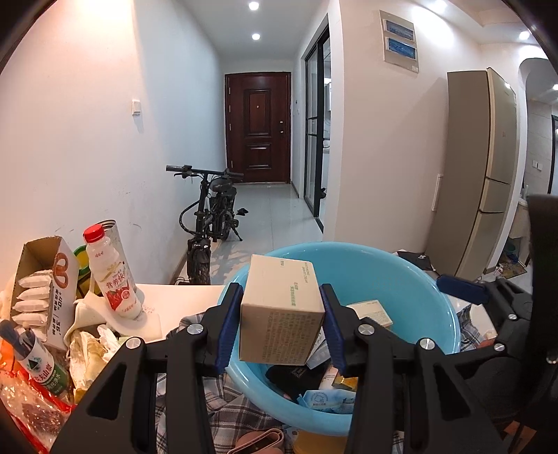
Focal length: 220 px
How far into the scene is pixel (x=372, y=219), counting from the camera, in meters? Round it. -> Roughly 1.52 meters from the viewpoint.
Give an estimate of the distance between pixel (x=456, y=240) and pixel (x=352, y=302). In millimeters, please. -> ~1555 millimeters
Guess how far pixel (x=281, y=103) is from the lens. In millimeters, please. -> About 3282 millimeters from the camera.
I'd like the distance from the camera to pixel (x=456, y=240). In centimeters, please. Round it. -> 124 centimeters.
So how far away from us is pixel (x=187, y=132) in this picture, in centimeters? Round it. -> It's roughly 171 centimeters from the lens.
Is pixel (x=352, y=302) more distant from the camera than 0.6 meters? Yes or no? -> no
